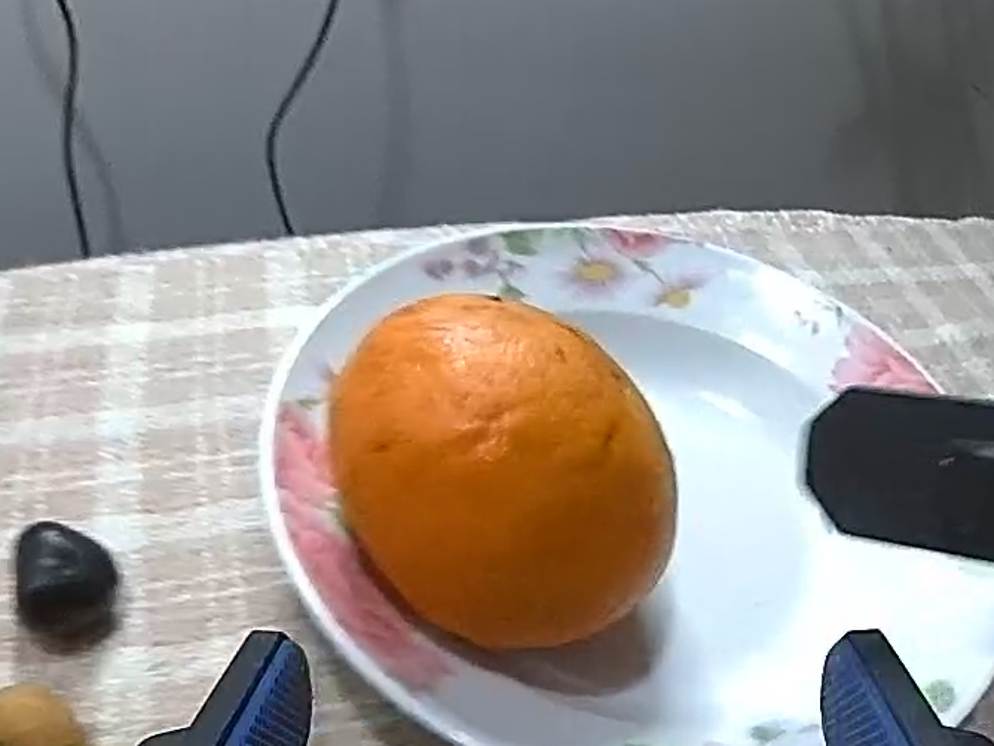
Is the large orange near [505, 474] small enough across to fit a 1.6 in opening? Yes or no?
no
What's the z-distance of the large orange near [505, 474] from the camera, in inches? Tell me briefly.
Approximately 5.9 in.
